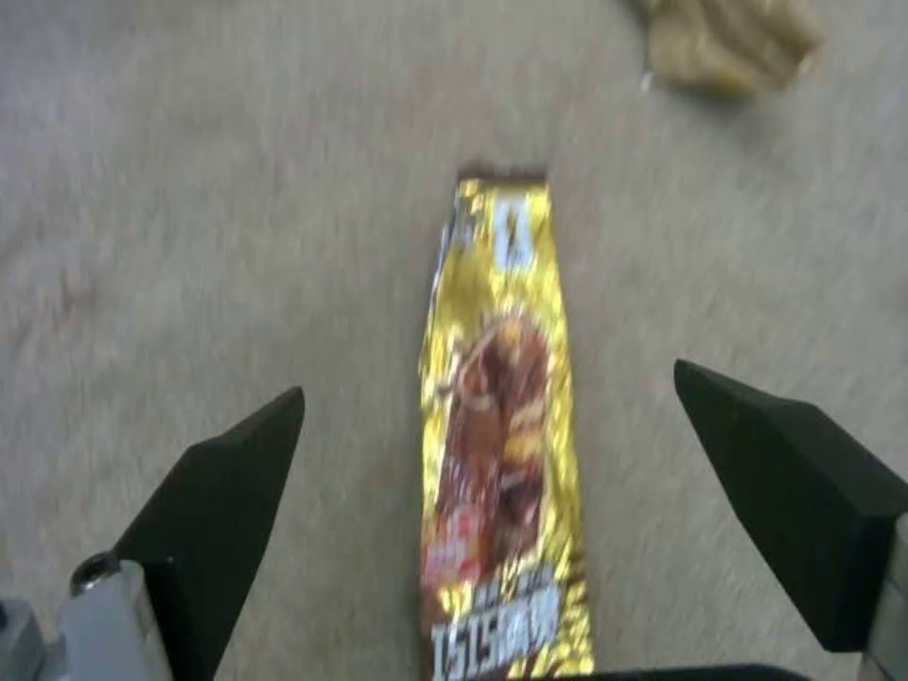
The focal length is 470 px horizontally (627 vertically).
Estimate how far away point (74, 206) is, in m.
0.220
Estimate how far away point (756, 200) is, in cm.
27.2
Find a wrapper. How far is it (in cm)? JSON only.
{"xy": [502, 583], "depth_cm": 18.0}
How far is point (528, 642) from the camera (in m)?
0.176
